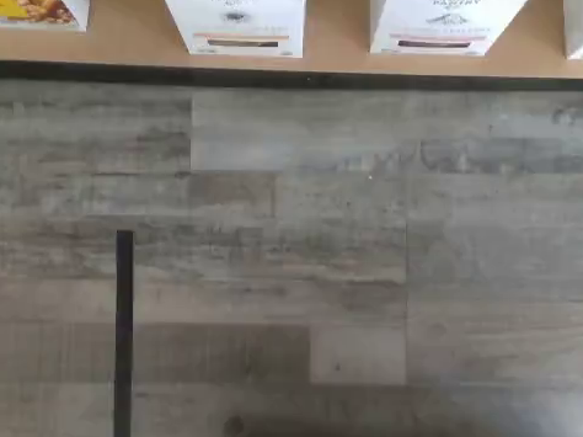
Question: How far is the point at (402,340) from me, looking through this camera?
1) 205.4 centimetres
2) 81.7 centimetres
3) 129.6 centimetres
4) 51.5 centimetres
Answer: 2)

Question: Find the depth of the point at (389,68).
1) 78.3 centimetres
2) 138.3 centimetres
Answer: 1)

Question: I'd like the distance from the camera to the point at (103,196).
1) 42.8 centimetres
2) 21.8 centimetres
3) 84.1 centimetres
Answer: 3)

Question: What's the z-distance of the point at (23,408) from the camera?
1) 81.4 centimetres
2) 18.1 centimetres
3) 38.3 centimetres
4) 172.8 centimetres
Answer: 1)

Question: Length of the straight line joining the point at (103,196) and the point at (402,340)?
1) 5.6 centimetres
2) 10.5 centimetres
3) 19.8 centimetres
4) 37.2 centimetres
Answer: 4)

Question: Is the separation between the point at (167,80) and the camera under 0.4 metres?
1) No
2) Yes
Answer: 1)

